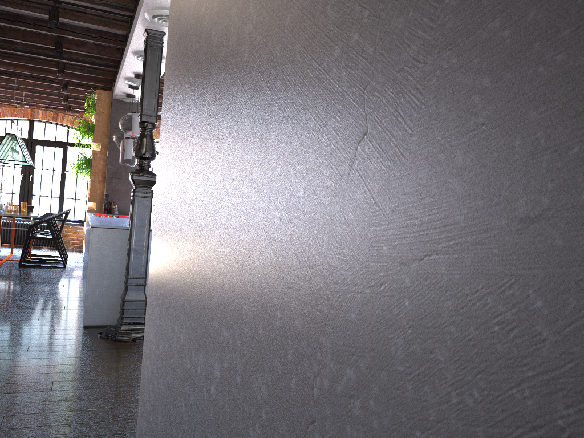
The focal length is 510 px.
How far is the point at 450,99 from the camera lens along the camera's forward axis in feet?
1.46

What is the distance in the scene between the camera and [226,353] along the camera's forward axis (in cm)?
104

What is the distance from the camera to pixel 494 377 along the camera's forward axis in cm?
38

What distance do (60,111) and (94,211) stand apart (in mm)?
3624

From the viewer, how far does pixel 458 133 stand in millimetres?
434

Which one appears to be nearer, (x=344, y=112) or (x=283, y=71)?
(x=344, y=112)

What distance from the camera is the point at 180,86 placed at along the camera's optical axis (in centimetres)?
180

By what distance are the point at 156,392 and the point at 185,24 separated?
4.32ft

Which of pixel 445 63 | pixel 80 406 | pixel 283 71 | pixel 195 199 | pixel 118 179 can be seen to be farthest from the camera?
pixel 118 179

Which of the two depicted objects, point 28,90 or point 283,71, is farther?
point 28,90

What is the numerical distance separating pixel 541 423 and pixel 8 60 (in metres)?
7.09

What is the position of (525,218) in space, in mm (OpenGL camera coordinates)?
(167, 3, -362)

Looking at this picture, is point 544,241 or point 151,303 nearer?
point 544,241

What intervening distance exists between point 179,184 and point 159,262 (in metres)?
0.42

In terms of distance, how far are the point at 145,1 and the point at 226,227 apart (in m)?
2.88

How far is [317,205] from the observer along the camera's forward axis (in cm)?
68

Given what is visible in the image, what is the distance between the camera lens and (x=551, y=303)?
1.11 ft

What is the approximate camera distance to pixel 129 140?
5.95m

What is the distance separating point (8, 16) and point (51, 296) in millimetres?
2743

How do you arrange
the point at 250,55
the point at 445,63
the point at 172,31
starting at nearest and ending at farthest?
1. the point at 445,63
2. the point at 250,55
3. the point at 172,31

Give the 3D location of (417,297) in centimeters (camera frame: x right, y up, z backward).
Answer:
(12, -7, -47)

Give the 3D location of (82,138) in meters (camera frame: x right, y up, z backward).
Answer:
(-2.94, 1.18, -7.10)

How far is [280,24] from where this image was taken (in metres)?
0.87
